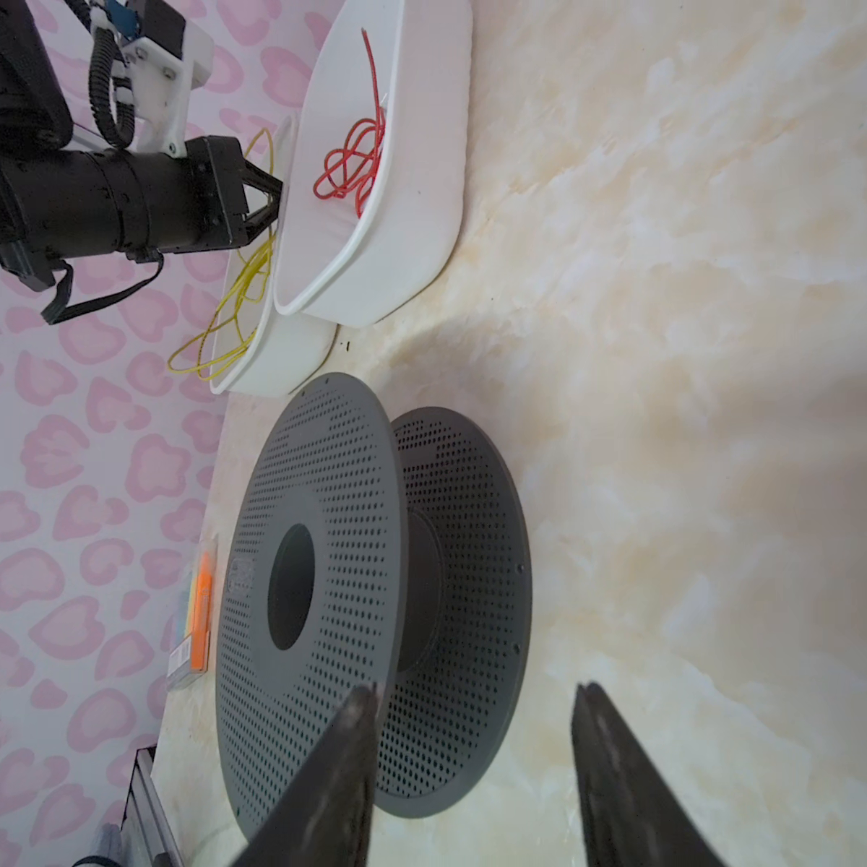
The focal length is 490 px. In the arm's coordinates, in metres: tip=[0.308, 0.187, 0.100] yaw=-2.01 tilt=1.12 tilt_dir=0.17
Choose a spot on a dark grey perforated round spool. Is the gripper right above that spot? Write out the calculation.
Dark grey perforated round spool: at (454, 696)
Going straight down, the gripper lands at: (694, 682)
Gap right in the picture ≈ -0.110 m
Gap up in the picture ≈ -0.011 m
Picture right, in the arm's axes = (cos(yaw), sin(yaw)) = (cos(-2.01), sin(-2.01)) = (-0.425, -0.905)
Picture up, in the arm's axes = (-sin(yaw), cos(yaw)) = (0.905, -0.425)
Move = gap right × picture right + gap up × picture up = -0.110 × (-0.425, -0.905) + (-0.011) × (0.905, -0.425) = (0.037, 0.104) m
Goal = tip + move = (0.308, 0.187) + (0.037, 0.104) = (0.345, 0.291) m
Distance to move = √(0.037² + 0.104²) = 0.110 m
Lined up (within 0.02 m)? 0.110 ≥ 0.02, so no
